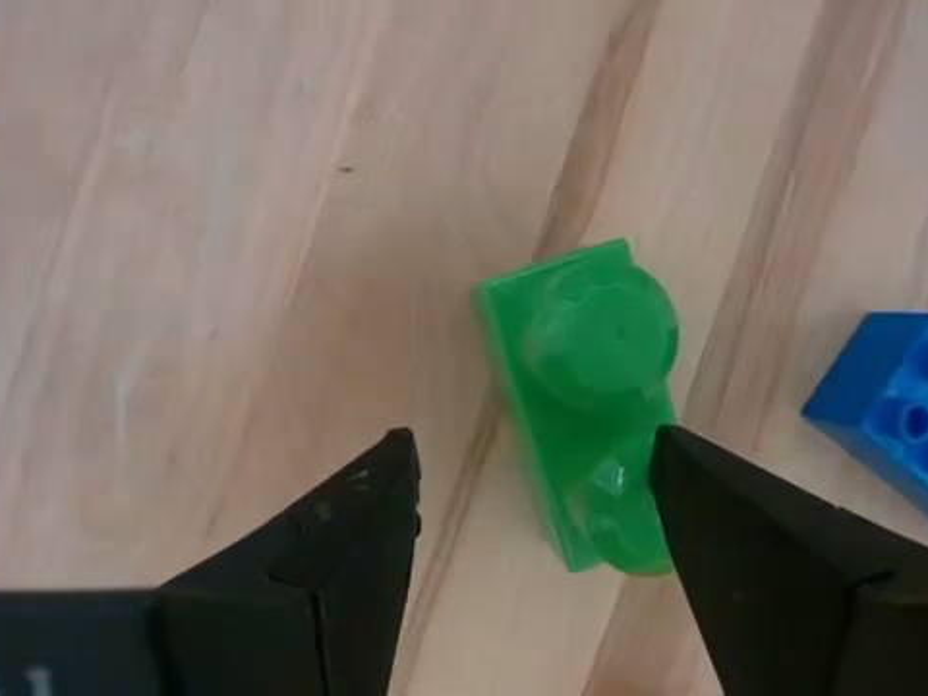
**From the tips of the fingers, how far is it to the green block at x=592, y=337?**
25 millimeters.

